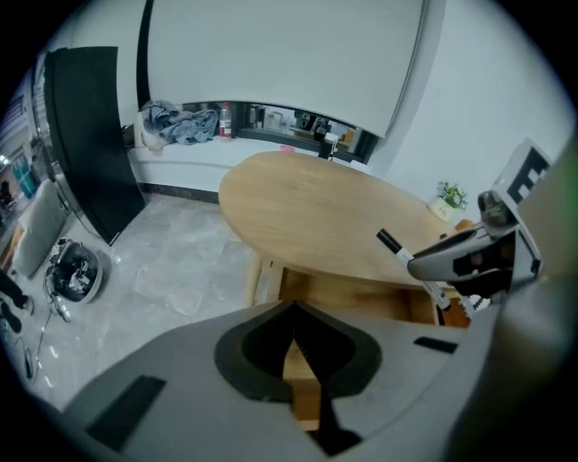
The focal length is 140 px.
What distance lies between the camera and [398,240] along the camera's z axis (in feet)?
0.745

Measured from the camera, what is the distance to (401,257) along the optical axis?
148 millimetres

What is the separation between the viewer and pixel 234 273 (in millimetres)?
571

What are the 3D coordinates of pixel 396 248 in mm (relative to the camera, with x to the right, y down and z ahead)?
(138, 22, 152)

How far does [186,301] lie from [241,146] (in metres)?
0.795

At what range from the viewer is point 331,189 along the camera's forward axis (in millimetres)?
304

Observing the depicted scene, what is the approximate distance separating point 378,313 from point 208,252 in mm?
707

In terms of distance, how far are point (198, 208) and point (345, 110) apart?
3.423 ft

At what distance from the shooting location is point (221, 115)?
56.5 cm

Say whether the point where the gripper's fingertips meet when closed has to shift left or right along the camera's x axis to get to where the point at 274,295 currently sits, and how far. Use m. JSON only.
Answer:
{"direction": "left", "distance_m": 0.031}

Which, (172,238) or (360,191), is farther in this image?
(172,238)

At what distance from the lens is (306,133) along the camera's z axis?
3.335 feet

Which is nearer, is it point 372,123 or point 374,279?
point 374,279

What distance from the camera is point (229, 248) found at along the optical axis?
0.654 metres

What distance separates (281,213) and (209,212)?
784mm

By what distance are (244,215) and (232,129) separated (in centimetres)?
83.3

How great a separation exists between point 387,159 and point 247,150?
0.753 meters

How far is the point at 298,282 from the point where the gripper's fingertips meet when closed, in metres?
0.145

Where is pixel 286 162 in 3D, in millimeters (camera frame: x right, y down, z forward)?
(-14, -203, 374)

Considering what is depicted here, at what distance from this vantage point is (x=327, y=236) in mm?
191

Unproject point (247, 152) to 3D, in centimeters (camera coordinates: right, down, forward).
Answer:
(-22.7, -40.4, 62.2)

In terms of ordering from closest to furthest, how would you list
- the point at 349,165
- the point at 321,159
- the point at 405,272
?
the point at 405,272
the point at 321,159
the point at 349,165

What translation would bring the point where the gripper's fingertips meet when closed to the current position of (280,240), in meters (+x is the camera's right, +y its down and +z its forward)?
(-0.022, -0.043, 0.058)

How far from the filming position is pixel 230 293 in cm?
50.8

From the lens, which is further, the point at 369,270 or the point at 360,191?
the point at 360,191

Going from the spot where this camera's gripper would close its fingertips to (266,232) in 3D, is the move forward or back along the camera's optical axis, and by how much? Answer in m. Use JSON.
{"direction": "forward", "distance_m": 0.063}

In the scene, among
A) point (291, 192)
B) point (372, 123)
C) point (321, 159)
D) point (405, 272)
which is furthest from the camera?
point (372, 123)
